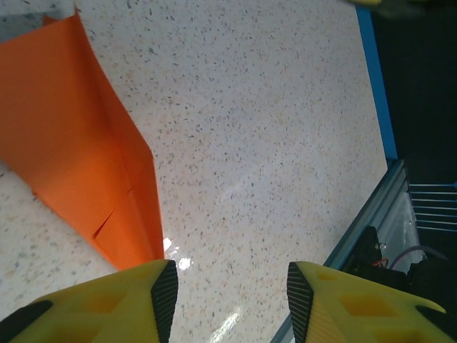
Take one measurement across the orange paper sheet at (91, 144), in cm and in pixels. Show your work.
Actual size: about 6.6 cm
Edge pixels: (24, 180), (132, 123)
Size in pixels = sqrt((132 - 24)^2 + (180 - 123)^2) = 122 px
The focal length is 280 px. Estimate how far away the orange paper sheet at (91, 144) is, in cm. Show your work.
Distance from the camera = focal length * actual size / size in pixels = 280 * 6.6 / 122 = 15.1 cm
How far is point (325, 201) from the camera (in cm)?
36.3
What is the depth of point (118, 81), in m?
0.183
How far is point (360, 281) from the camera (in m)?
0.072
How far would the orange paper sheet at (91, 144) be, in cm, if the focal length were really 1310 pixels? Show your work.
Distance from the camera = focal length * actual size / size in pixels = 1310 * 6.6 / 122 = 70.9 cm
